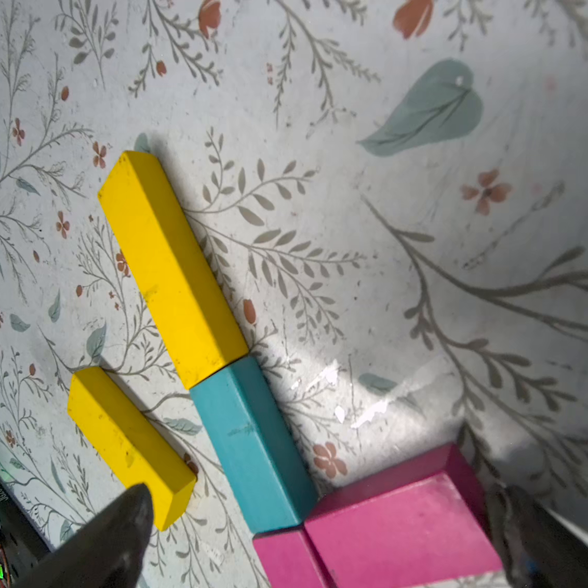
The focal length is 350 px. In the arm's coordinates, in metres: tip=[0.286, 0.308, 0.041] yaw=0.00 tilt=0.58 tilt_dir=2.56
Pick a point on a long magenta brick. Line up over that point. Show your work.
Long magenta brick: pixel (399, 534)
Where the gripper would land: (377, 447)
Gap right in the image ≈ 0.013 m
Gap up in the image ≈ -0.016 m
Image right, in the arm's axes = (cos(yaw), sin(yaw)) = (cos(0.00), sin(0.00)) = (1.000, 0.000)
Image up, in the arm's axes = (-sin(yaw), cos(yaw)) = (0.000, 1.000)
Move = gap right × image right + gap up × image up = 0.013 × (1.000, 0.000) + (-0.016) × (0.000, 1.000) = (0.013, -0.016) m
New position = tip + move = (0.286, 0.308) + (0.013, -0.016) = (0.299, 0.292) m
Length of the move = √(0.013² + (-0.016)²) = 0.021 m
Lined up before moving (within 0.02 m)? 0.021 ≥ 0.02, so no
